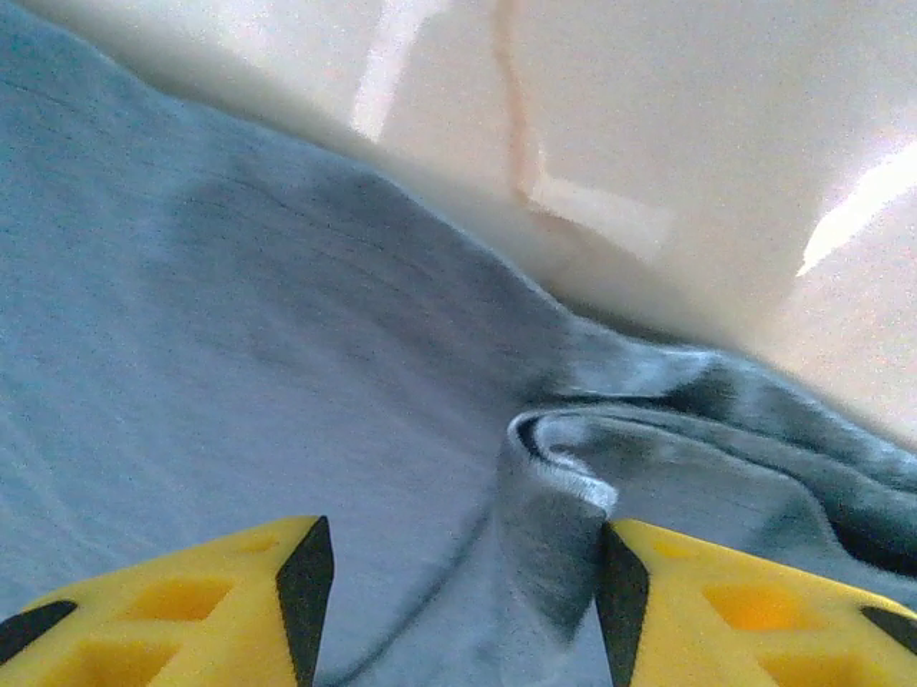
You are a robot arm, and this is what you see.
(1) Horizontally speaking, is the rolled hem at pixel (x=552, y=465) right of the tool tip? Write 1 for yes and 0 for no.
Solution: 1
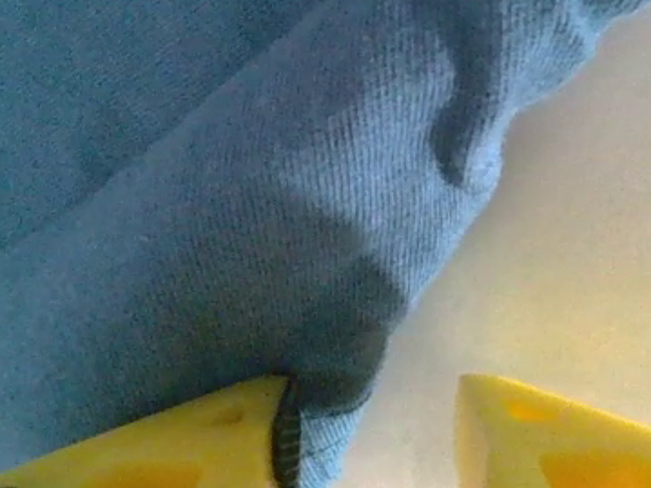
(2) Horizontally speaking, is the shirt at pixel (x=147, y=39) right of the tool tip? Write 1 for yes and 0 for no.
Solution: 0
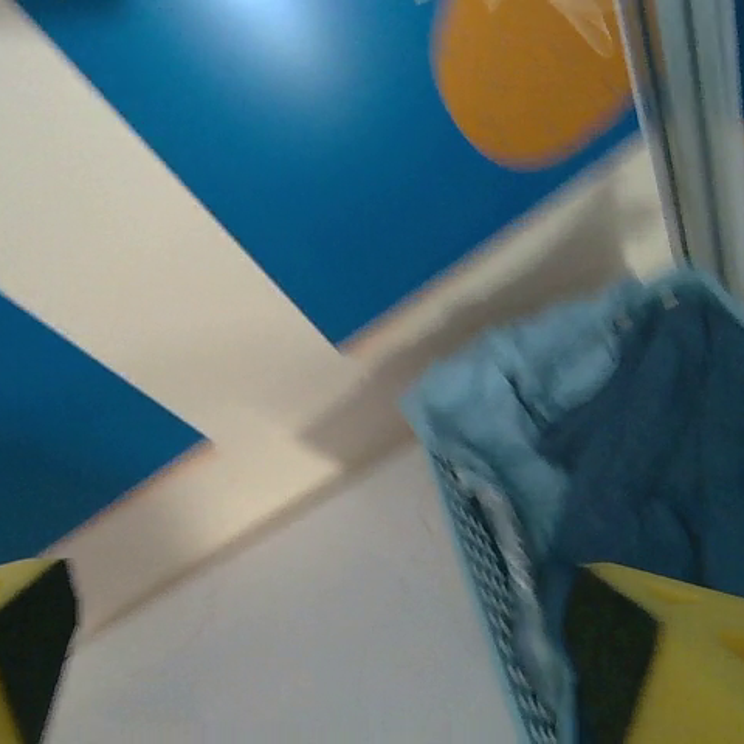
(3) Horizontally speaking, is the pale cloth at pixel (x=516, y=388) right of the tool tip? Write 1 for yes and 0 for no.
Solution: 1
